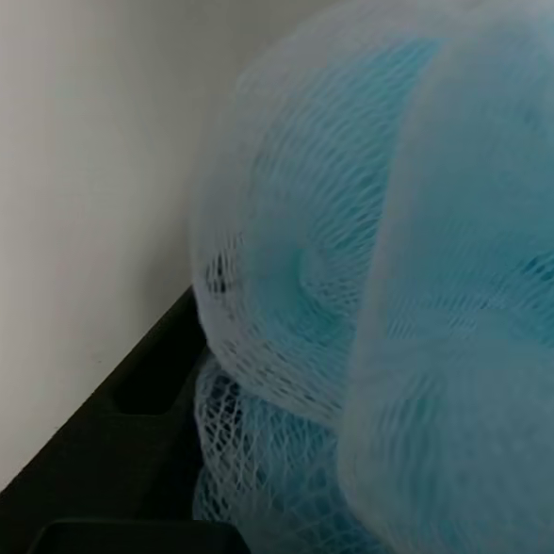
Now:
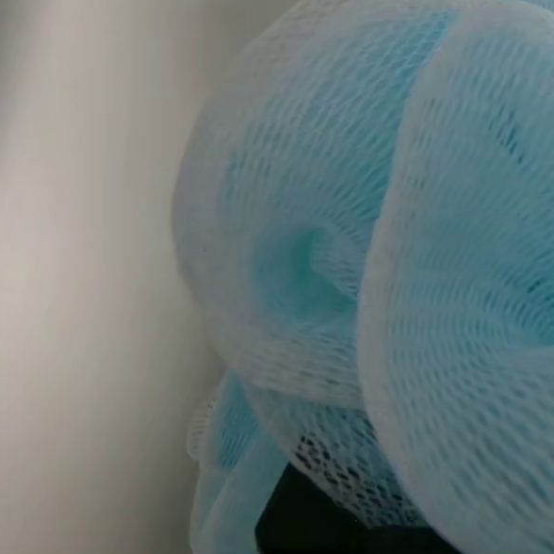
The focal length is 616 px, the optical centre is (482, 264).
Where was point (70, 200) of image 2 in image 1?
out of view
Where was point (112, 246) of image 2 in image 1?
[20, 229]
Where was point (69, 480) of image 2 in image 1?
out of view
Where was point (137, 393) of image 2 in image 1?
[56, 420]
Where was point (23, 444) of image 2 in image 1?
out of view
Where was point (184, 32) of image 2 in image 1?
out of view
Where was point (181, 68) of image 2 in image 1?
out of view
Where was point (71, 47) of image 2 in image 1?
out of view
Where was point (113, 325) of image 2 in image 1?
[23, 333]
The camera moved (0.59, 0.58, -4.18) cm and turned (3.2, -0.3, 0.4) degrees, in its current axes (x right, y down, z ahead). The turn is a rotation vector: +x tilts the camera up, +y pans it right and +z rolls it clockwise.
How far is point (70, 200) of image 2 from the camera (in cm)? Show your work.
Same point in image 1: out of view, so can't triangulate
Depth ≈ 17.6 cm
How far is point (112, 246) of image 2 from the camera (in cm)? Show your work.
Same point in image 1: (20, 229)
Lens distortion: too large to triangulate
Depth ≈ 17.7 cm
